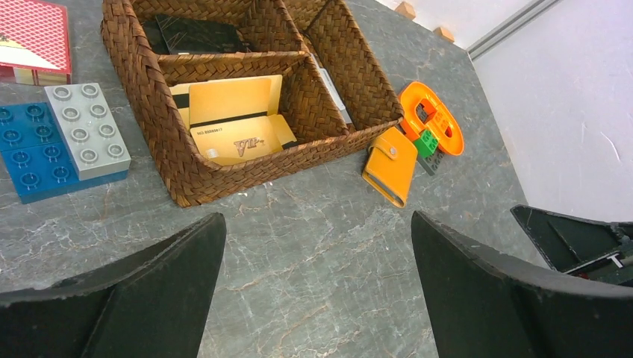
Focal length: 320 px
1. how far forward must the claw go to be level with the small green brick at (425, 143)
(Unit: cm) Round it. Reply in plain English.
Something like 27 cm.
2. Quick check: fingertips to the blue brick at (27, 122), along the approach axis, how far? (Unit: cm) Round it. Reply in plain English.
Approximately 9 cm.
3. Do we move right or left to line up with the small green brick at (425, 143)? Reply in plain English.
Hmm, right.
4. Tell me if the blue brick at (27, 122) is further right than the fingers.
no
